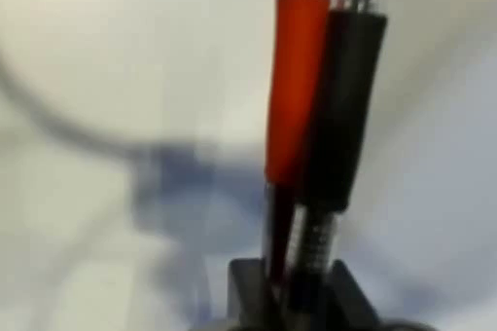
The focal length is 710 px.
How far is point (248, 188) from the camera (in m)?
0.213
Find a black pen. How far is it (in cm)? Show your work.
Location: (355, 19)
Opposite edges: (307, 133), (361, 144)
Apparent size = √((361 − 307)² + (144 − 133)²) = 55 px
Real size ≈ 1.1 cm
Depth = focal length × real size / apparent size = 710 × 1.1 / 55 = 14.2 cm
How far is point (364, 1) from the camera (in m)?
0.135
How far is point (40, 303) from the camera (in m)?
0.233
